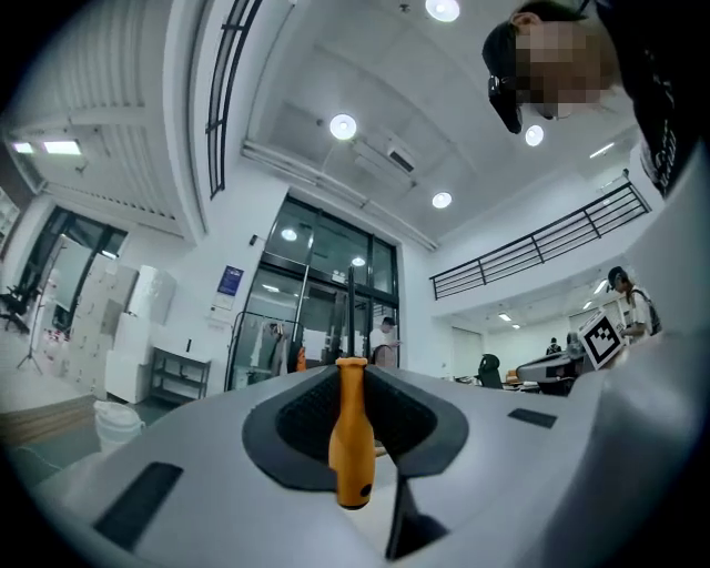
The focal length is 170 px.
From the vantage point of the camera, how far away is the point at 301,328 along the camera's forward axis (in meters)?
2.81

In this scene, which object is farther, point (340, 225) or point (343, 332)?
point (340, 225)

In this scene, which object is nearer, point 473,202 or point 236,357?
point 236,357

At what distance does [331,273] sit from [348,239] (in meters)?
1.31

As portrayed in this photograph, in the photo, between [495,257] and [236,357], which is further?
[495,257]

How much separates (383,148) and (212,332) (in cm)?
469.6

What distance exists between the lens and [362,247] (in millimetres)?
4460

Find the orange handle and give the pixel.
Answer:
[352, 434]

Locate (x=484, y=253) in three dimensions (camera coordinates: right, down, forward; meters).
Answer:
(3.506, -0.813, 3.690)

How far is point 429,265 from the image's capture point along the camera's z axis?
206.66 inches

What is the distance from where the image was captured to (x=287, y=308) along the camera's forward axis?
2842mm

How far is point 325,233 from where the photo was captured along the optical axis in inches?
154.16

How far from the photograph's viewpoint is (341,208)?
3.95 metres

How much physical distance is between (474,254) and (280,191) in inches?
201.20

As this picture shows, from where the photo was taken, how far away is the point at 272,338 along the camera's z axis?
2295 millimetres

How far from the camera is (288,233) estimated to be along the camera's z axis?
132.81 inches

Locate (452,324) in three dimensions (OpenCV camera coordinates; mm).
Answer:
(3319, 1328, 4936)

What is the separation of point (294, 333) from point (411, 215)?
506.0 centimetres
